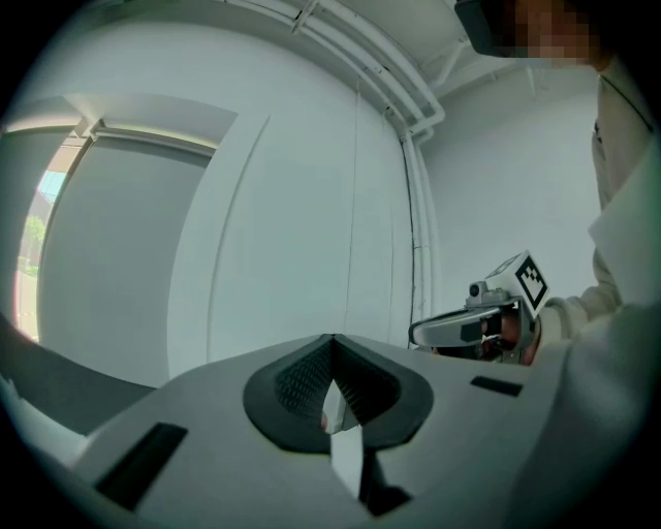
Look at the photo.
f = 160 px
[request] I'd like the distance from the camera to point (296, 146). Measure in cm.
[reply] 52.8
[request] Point (461, 174) vs point (310, 317), which is nearer the lens?
[reply] point (310, 317)
[request] Who is nearer to the camera, point (312, 289) or point (385, 325)?
[reply] point (312, 289)
[request] camera to point (268, 324) distance pls
Measure in cm.
[reply] 40.0
[request] How far is point (296, 146) to point (312, 289) (cm)?
[reply] 55.5
[request] I need the actual distance from point (461, 174) to point (310, 317), not the on-screen one. Measure in cm.
[reply] 157.7
[request] Need depth of point (272, 131) from the camera. Measure in cm.
[reply] 46.6
